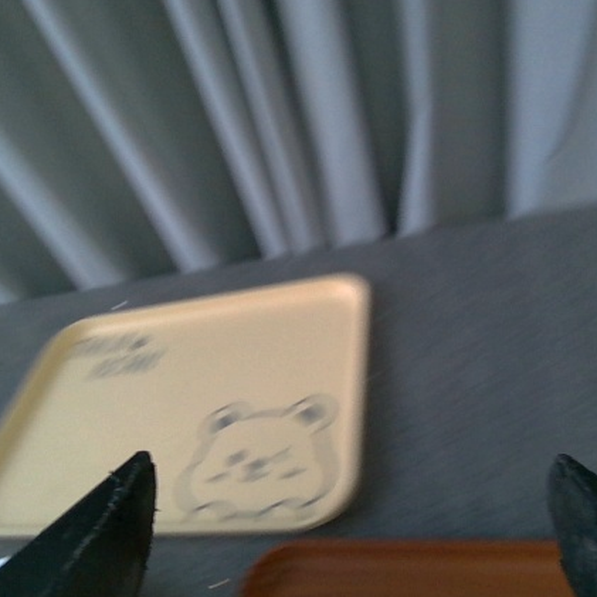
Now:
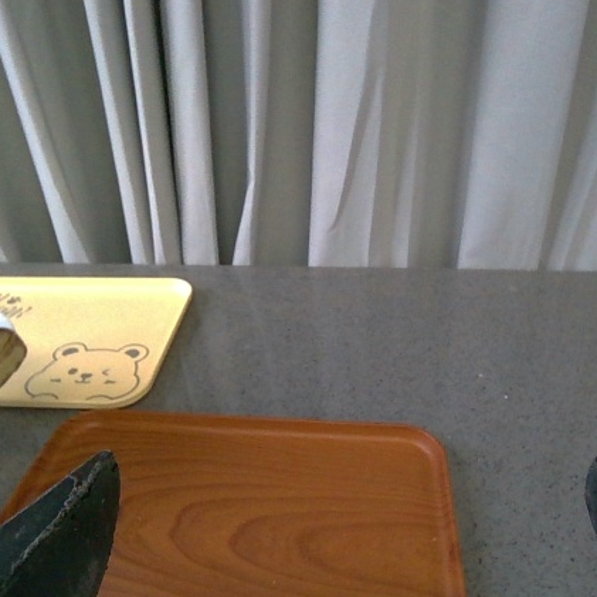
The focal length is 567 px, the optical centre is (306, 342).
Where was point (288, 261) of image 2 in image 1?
[482, 213]
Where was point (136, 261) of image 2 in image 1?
[271, 252]
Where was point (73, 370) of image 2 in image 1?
[236, 457]
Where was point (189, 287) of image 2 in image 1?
[358, 287]
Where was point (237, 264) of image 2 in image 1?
[413, 231]
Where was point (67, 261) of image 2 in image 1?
[188, 269]
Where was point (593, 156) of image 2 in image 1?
out of view
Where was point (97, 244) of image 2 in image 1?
[220, 240]
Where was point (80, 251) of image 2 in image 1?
[200, 253]
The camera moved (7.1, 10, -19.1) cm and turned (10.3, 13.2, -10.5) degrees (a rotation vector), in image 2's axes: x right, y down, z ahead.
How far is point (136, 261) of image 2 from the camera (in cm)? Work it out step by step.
Match in image 1: (271, 252)
Lens distortion: small
Without the rotation = (271, 252) rotated by (-10.3, -13.2, 10.5) degrees = (146, 336)
Parallax in y = 336 - 261 = 75 px
Pixels from centre = 336 - 342 = -6 px
Depth = (focal length * move down - pixels from centre * move ahead) / parallax = (567 * 10 - (-6) * (-19.1)) / 75 = (5670 - 114.6) / 75 = 5555.4 / 75 = 74.1 cm
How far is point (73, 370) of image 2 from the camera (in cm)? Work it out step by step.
Match in image 1: (236, 457)
Lens distortion: small
Without the rotation = (236, 457) rotated by (-10.3, -13.2, 10.5) degrees = (56, 550)
Parallax in y = 550 - 370 = 180 px
Pixels from centre = 550 - 342 = 208 px
Depth = (focal length * move down - pixels from centre * move ahead) / parallax = (567 * 10 - 208 * (-19.1)) / 180 = (5670 - (-3972.8)) / 180 = 9642.8 / 180 = 53.6 cm
